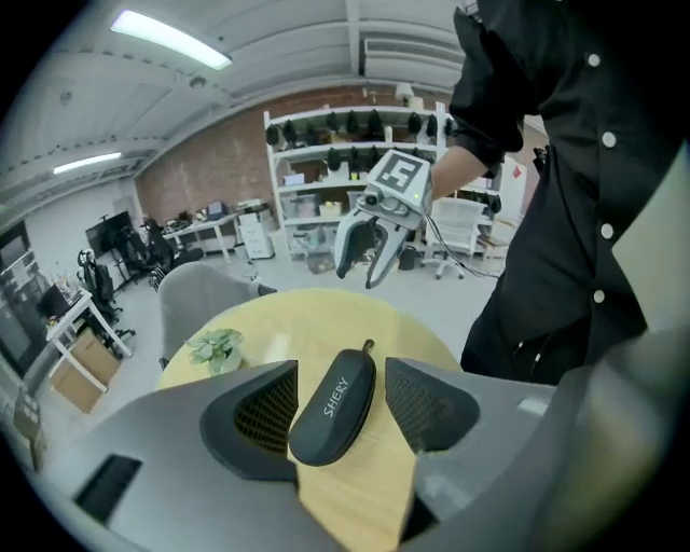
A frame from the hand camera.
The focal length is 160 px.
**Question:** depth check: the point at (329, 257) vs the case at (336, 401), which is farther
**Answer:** the point at (329, 257)

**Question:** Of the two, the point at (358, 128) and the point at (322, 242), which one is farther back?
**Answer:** the point at (322, 242)

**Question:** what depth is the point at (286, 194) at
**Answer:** about 2.14 metres

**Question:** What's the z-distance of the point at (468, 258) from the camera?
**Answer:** about 2.14 metres

